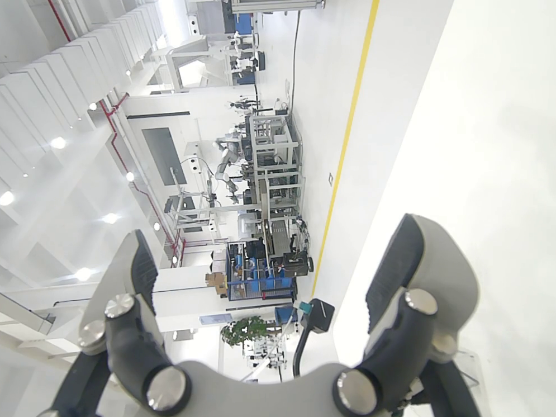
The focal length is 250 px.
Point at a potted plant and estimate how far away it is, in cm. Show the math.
Location: (251, 327)
Edge pixels: (221, 337), (266, 323)
Size in pixels = sqrt((266 - 221)^2 + (337 - 323)^2) = 47 px
Physical size: about 115.4 cm
Depth = focal length * physical size / size in pixels = 250 * 115.4 / 47 = 613.8 cm
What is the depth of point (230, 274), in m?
5.51
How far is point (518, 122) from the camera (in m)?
0.21
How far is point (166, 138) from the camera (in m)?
6.24
